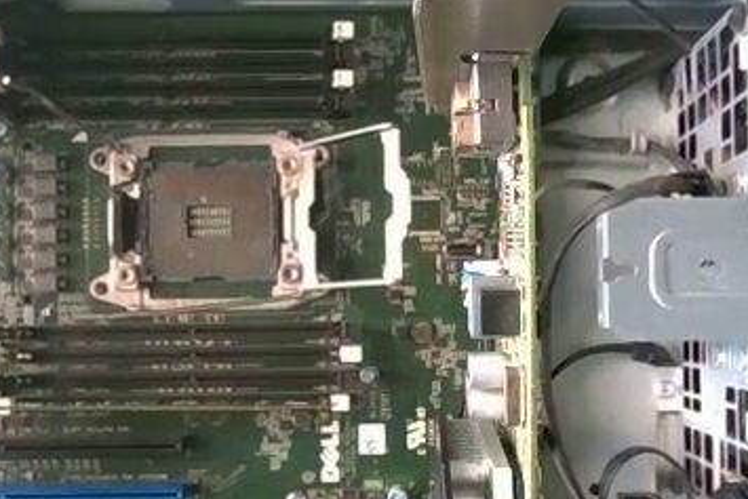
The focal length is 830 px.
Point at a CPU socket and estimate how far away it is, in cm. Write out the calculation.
Position in the image: (207, 207)
Opposite edges: (244, 133), (252, 297)
Size in the image = sqrt((252 - 244)**2 + (297 - 133)**2) = 164 px
Real size ~ 7.1 cm
Depth = focal length * real size / size in the image = 830 * 7.1 / 164 = 35.9 cm
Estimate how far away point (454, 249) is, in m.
0.355
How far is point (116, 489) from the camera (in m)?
0.351
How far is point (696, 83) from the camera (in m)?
0.346
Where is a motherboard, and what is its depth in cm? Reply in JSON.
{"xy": [169, 310], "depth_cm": 35.4}
